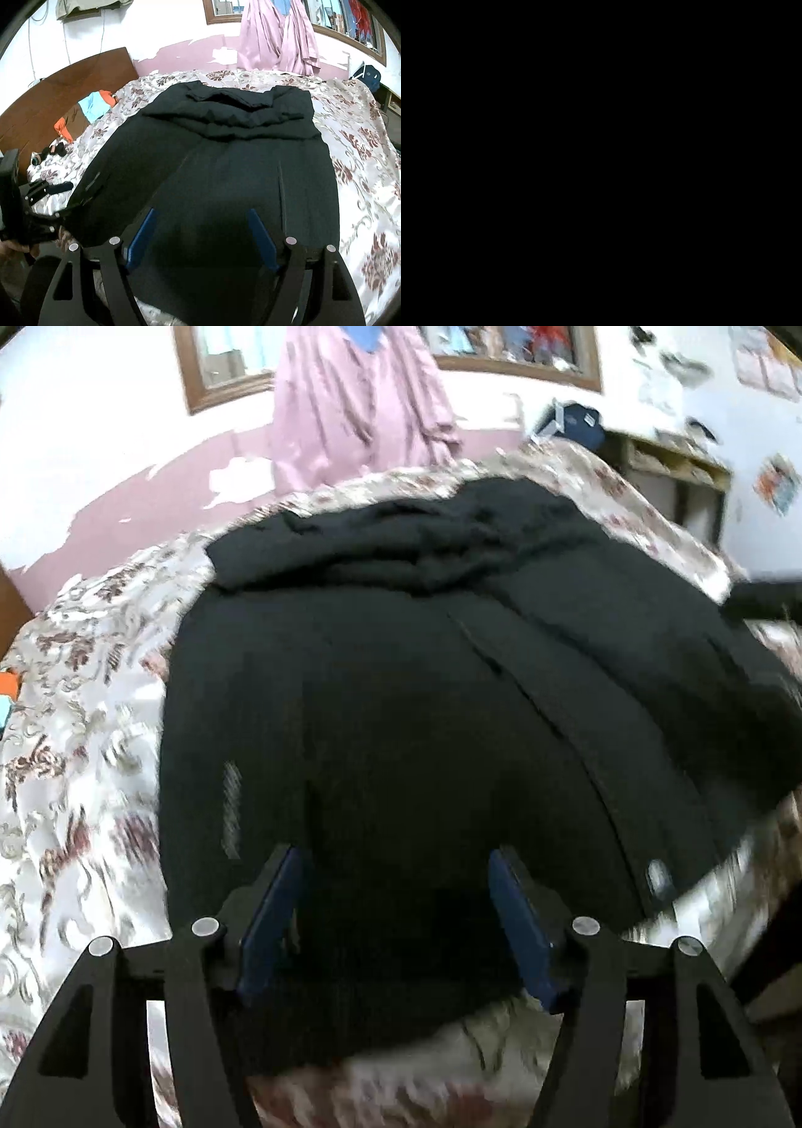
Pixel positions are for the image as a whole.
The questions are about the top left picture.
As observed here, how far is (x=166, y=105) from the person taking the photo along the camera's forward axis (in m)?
0.387

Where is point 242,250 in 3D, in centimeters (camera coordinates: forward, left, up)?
(15.2, -4.6, -9.2)

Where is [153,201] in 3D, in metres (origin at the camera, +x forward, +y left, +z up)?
(0.223, 0.073, -0.049)

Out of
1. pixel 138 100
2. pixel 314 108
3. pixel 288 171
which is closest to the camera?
pixel 288 171

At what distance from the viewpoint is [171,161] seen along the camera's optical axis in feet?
0.958

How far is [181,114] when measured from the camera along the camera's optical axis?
36.4cm

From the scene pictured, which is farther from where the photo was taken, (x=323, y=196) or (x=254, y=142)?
(x=254, y=142)

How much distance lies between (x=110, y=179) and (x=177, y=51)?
138.1 cm

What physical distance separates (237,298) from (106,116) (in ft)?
3.243

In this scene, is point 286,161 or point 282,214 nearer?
point 282,214

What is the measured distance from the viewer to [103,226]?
0.666ft

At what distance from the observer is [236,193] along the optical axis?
8.42 inches

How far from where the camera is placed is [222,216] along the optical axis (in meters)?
0.190

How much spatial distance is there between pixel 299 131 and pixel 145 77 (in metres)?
1.417

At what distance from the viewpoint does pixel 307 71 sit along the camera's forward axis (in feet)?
2.616

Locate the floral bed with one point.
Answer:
[356, 141]

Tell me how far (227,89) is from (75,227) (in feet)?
1.622

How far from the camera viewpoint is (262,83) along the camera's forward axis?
2.469 ft
